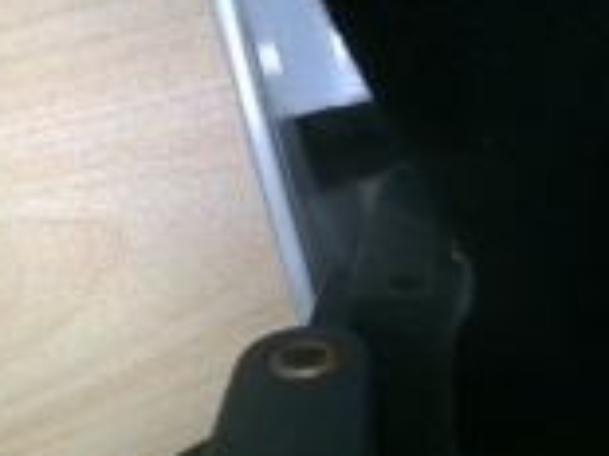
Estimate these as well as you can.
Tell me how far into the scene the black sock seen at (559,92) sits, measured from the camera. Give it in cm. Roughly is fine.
7

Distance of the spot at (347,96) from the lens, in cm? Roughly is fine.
18

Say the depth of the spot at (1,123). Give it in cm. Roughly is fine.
19

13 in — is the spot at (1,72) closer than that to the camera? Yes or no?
Yes.

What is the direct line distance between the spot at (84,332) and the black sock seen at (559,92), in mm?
141

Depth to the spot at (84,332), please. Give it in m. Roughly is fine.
0.19

